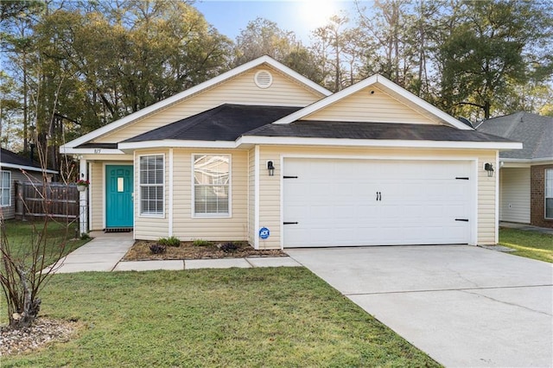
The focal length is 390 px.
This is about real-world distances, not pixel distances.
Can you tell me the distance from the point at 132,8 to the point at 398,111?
20.7m

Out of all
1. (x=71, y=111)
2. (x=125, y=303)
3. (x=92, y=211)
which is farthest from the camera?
(x=71, y=111)

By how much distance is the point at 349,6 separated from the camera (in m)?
27.3

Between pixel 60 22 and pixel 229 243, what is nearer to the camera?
pixel 229 243

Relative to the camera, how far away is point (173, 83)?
71.9ft

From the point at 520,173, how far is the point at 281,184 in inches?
437

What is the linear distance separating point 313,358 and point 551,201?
13944 mm

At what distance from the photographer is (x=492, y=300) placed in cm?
509

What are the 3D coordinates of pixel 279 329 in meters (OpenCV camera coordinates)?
(0.03, 1.51, 4.00)

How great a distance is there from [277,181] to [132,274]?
3.74m

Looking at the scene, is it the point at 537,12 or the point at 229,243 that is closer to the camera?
the point at 229,243

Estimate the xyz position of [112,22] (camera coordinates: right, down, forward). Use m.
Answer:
(-9.82, -9.71, 23.12)

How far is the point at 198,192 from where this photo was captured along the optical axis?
9.80m

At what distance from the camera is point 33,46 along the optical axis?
2012 centimetres

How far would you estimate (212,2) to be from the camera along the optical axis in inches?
917

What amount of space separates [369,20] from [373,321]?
26.8 metres

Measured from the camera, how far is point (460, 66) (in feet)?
76.3

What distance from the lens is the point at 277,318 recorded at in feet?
14.2

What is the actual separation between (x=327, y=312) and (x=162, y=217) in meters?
6.32

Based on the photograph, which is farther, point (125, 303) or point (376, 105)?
point (376, 105)

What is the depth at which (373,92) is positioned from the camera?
987 centimetres

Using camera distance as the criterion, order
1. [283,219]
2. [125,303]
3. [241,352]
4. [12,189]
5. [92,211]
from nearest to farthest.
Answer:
1. [241,352]
2. [125,303]
3. [283,219]
4. [92,211]
5. [12,189]

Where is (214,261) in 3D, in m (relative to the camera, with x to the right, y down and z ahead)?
(-1.22, 1.53, 7.65)
